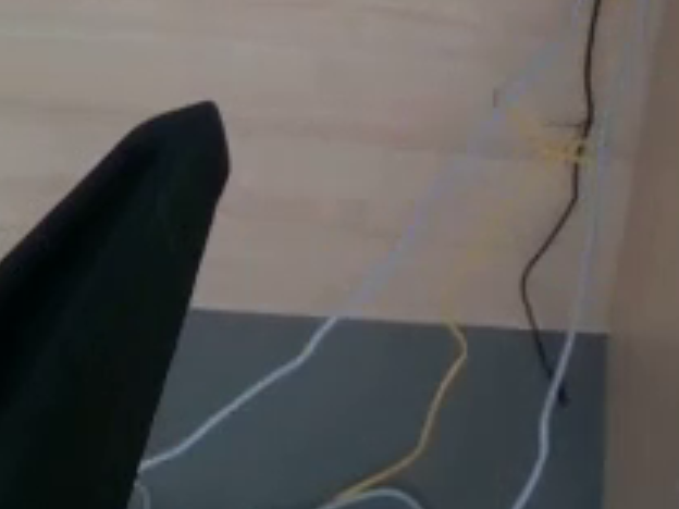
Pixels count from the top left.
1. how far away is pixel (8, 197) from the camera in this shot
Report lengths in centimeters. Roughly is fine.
116 cm.
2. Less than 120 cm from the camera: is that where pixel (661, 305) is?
yes
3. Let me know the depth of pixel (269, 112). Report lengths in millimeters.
Pixel (269, 112) sits about 994 mm away.
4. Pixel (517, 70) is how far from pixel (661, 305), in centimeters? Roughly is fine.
I get 27 cm.
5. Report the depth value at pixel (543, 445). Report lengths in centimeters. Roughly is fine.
Close to 112 cm.
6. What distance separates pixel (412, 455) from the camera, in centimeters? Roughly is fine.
113 cm or so.
